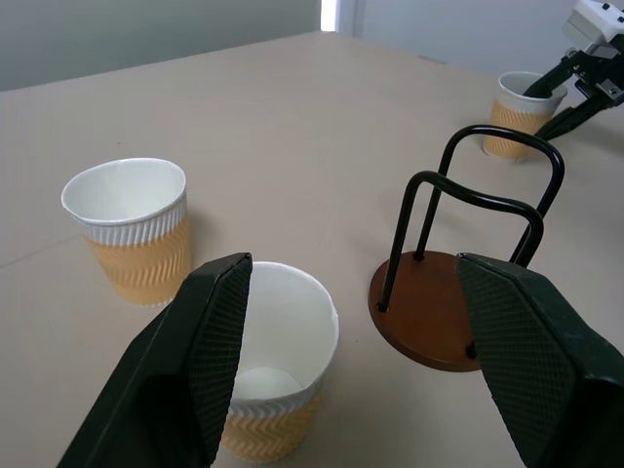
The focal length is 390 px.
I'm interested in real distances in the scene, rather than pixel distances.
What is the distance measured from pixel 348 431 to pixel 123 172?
0.730 feet

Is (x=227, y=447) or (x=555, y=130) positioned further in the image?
(x=555, y=130)

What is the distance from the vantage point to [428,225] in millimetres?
280

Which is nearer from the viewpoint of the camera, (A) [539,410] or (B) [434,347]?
(A) [539,410]

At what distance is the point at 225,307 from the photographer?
0.08 meters

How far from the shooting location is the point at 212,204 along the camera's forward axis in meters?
0.37

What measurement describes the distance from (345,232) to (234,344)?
0.26 metres

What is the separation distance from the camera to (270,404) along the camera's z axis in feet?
0.45

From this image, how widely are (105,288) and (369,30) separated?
90.4cm

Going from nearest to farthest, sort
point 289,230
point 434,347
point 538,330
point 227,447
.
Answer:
point 538,330, point 227,447, point 434,347, point 289,230

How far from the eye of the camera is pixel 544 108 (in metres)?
0.41

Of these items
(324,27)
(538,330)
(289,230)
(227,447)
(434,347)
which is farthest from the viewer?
(324,27)

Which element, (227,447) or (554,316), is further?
(227,447)

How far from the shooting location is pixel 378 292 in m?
0.28

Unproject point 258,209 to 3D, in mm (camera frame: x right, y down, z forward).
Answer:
(-50, -25, 366)

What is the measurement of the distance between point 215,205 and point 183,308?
0.31m

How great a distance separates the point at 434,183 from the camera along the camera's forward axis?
0.603 ft

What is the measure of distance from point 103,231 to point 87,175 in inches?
2.36

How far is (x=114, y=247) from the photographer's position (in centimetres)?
22.3

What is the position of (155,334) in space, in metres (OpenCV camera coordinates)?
(-0.027, 0.017, 0.066)

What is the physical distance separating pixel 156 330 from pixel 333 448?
0.17 metres

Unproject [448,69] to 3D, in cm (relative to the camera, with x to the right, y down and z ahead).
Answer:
(26.1, -32.0, 73.5)

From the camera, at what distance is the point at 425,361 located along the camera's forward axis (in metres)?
0.24
